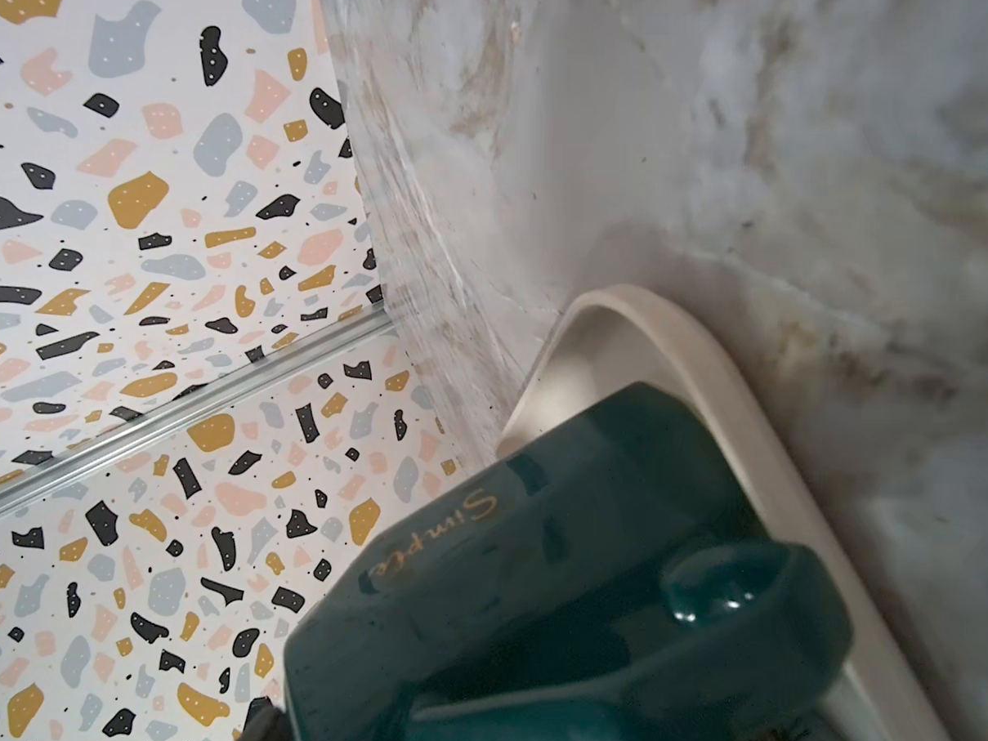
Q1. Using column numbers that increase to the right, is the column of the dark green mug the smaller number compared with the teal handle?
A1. yes

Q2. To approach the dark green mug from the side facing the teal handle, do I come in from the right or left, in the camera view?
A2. right

